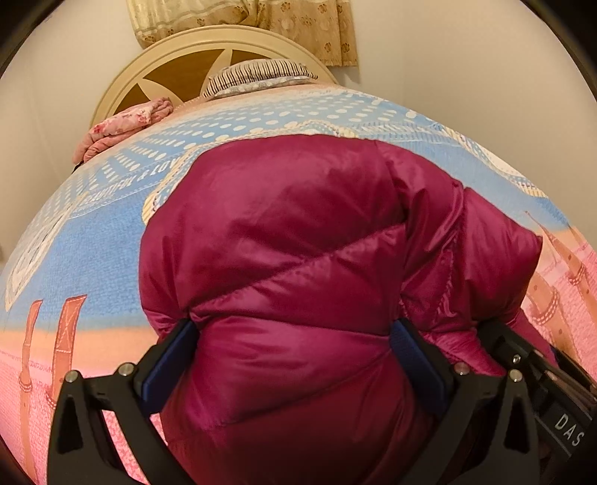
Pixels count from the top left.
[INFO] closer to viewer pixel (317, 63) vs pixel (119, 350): Pixel (119, 350)
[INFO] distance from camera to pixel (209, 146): 0.451m
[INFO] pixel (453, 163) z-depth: 0.326m
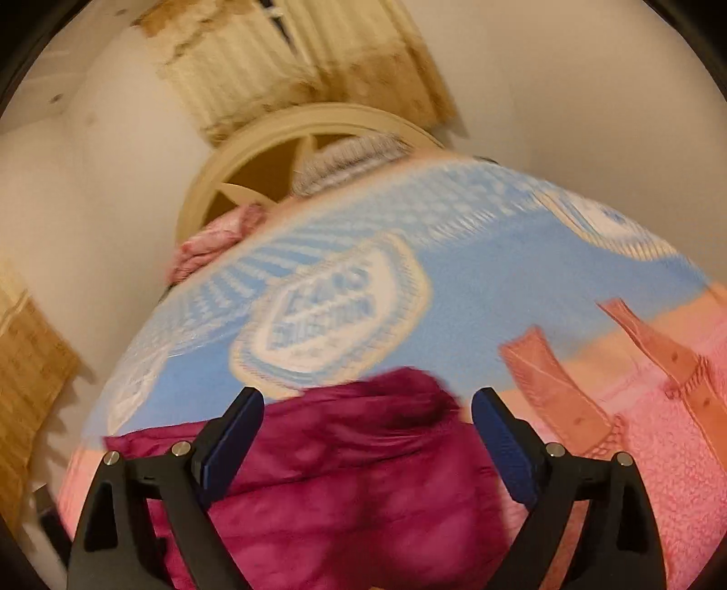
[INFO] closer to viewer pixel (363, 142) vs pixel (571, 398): Pixel (571, 398)
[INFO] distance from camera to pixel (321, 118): 1.266m
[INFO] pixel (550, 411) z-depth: 0.176m
